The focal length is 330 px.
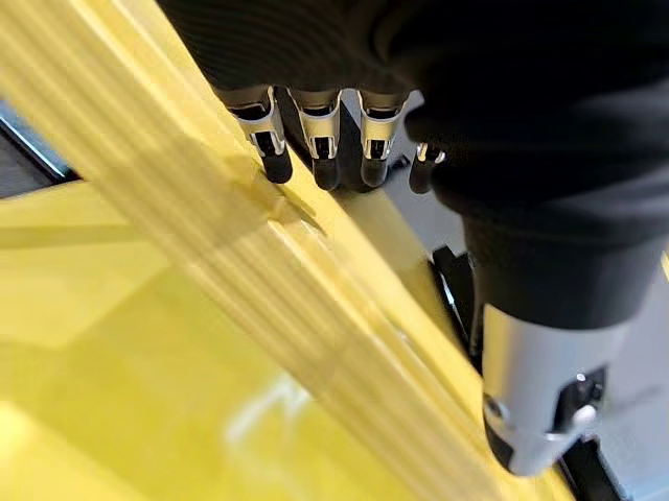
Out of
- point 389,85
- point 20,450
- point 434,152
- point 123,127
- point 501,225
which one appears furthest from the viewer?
point 20,450

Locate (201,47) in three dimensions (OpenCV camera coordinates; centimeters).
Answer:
(-3.3, -5.1, 7.6)

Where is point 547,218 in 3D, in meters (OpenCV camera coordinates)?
(0.032, -0.008, 0.051)

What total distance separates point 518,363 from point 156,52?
0.142 meters

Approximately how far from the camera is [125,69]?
9.5 centimetres

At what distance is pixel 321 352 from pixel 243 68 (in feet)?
0.323

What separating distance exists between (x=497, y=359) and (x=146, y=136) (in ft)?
0.387

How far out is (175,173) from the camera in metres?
0.107

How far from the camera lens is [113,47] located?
0.304 ft

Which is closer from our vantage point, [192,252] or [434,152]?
[192,252]

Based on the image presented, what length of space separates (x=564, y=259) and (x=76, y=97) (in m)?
0.133

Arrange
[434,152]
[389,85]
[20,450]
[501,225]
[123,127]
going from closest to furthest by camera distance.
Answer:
[501,225] < [389,85] < [123,127] < [434,152] < [20,450]

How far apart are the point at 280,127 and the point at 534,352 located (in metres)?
0.116

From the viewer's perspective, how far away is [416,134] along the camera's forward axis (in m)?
0.065

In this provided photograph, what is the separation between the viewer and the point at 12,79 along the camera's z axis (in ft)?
0.309

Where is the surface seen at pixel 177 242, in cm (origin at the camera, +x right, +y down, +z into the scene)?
(-5.8, -0.9, 11.6)

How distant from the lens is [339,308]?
0.412 feet

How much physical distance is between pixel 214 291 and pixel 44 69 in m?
0.082

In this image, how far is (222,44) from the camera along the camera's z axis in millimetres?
73

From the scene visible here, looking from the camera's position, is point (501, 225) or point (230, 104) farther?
point (230, 104)

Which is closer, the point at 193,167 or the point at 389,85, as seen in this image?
the point at 389,85

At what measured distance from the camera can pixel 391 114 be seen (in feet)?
0.447

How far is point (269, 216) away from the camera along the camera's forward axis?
11.8cm
